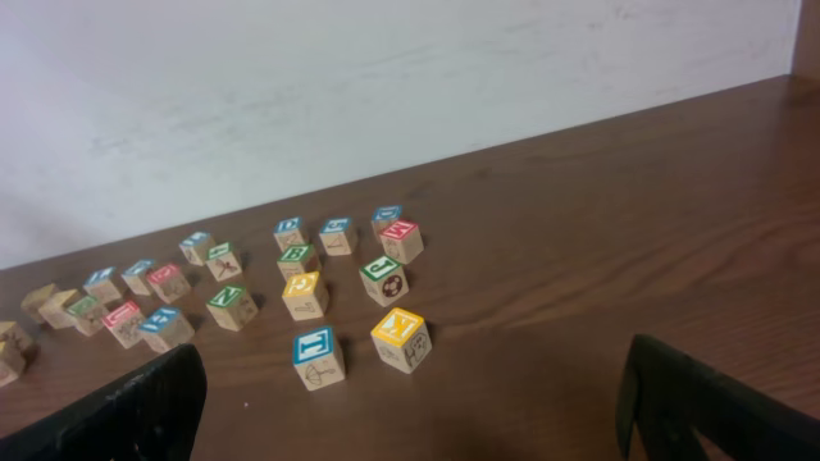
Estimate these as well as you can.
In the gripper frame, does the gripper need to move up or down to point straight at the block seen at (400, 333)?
Down
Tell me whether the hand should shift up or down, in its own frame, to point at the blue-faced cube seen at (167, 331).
Down
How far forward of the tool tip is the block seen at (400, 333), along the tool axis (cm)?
About 16.7 centimeters
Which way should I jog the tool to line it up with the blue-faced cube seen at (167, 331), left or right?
Left
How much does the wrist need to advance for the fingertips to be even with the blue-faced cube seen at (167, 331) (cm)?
About 23.1 centimeters
